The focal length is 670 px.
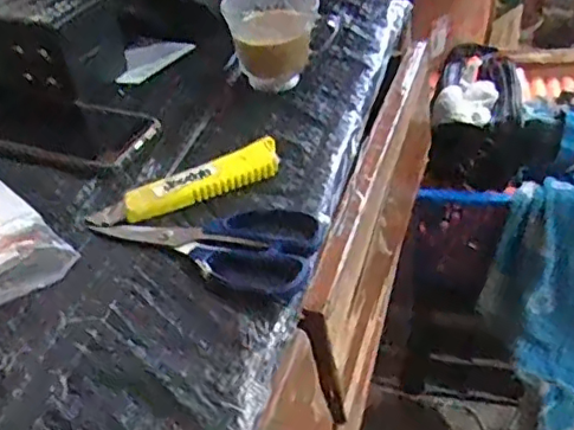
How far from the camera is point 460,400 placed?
1.226m

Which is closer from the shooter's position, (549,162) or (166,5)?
(166,5)

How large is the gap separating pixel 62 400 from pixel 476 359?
37.17 inches

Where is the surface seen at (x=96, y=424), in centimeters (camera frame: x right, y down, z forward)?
(-10.3, 11.4, 35.8)

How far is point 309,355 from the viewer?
0.461 meters

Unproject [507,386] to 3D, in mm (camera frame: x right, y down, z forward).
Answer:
(386, 301, 1183)

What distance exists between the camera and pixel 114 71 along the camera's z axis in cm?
65.7

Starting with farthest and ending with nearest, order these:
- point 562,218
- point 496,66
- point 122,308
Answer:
point 496,66, point 562,218, point 122,308

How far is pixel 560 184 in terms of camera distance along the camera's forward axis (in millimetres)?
941

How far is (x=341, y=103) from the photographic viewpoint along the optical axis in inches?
23.91

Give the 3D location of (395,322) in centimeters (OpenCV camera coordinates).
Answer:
(19.5, 19.4, 120.7)

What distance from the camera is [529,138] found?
99.0cm

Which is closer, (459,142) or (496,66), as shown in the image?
(459,142)

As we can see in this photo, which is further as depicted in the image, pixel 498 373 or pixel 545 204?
pixel 498 373

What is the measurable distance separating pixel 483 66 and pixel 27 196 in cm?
80.1

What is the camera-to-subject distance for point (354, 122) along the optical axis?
58.7 centimetres

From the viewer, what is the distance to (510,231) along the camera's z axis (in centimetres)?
96.3

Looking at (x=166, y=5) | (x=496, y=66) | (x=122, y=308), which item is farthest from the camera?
(x=496, y=66)

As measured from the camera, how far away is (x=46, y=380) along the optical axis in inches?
15.03

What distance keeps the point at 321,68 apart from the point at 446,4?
0.781 m

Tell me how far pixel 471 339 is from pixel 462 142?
38.1 cm

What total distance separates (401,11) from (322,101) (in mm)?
218

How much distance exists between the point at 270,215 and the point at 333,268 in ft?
0.201
